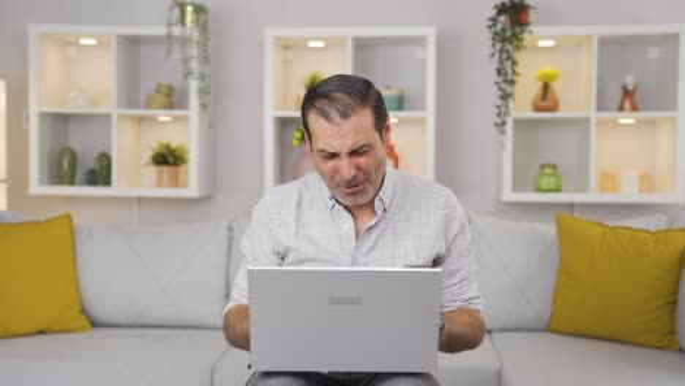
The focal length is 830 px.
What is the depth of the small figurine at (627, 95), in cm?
349.0
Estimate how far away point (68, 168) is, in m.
3.621
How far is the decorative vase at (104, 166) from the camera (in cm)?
360.9
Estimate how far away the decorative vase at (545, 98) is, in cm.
349.2
